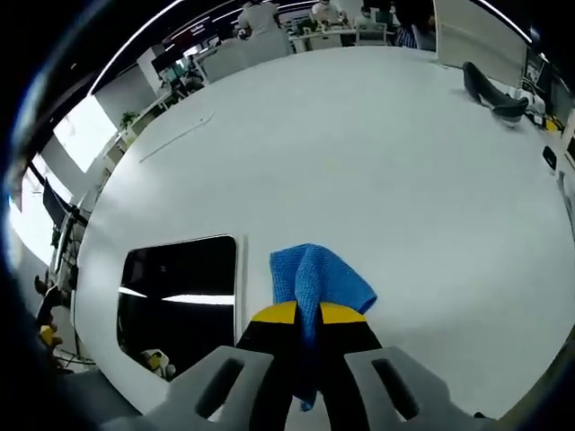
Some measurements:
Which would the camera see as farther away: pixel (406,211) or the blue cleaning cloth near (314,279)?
Pixel (406,211).

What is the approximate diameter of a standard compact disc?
About 12 centimetres

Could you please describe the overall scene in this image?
The image is a wide-angle view from a gripper working over a large table in what appears to be an office. A cloth is held between the jaws, and a flat, glossy, dark-faced object lies nearby on the table. People and desks are visible in the background, beneath linear ceiling lights.

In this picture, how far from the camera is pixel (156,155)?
~34.6 cm.

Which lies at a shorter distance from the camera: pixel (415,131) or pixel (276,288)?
Pixel (276,288).

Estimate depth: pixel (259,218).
~17.5 cm.

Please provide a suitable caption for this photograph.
A robotic gripper holds a piece of fabric above a tabletop in an office.

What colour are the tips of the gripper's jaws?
The tips of the gripper's jaws are yellow.

